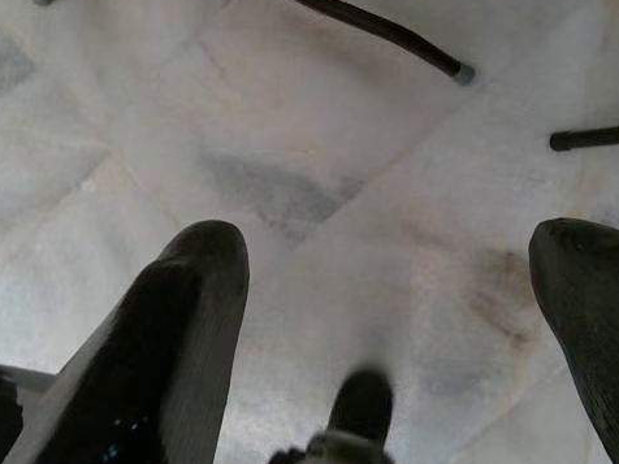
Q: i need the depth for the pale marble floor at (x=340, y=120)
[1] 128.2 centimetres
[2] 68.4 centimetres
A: 2
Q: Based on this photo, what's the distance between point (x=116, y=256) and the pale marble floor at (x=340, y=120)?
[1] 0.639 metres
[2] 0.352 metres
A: 2
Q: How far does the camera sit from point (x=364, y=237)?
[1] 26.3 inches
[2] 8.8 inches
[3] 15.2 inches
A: 1
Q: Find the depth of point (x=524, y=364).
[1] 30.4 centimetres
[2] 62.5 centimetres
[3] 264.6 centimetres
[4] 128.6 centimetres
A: 2
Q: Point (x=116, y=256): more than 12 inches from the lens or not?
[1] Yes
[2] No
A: 1
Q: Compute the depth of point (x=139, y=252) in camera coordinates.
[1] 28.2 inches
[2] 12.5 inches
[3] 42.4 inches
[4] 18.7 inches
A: 1
